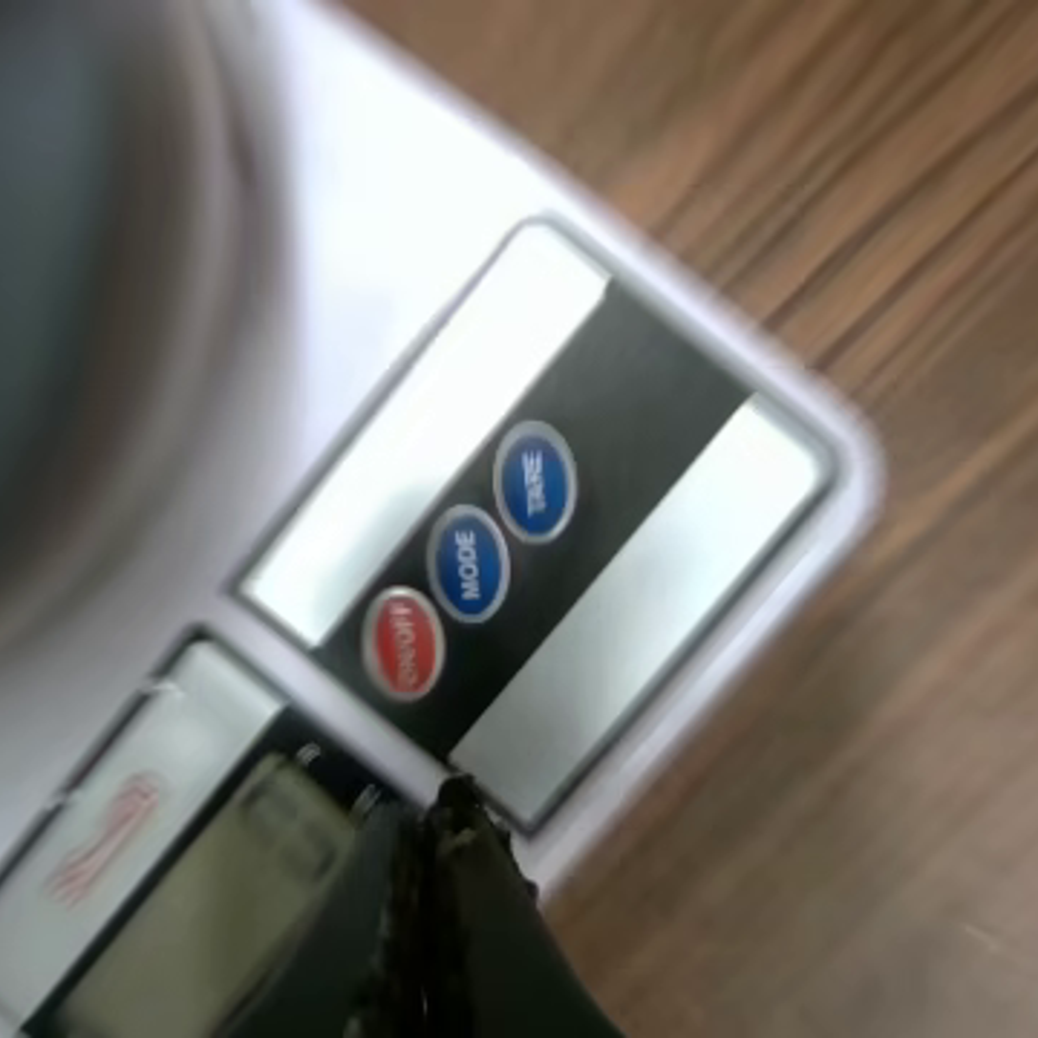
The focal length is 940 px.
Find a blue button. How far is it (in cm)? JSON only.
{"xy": [471, 566], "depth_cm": 12.8}
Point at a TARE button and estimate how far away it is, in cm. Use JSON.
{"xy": [407, 650], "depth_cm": 13.0}
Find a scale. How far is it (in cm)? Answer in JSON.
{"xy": [523, 488], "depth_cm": 12.7}
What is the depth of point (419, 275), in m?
0.128
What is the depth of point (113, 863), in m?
0.135
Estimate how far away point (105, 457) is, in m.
0.123
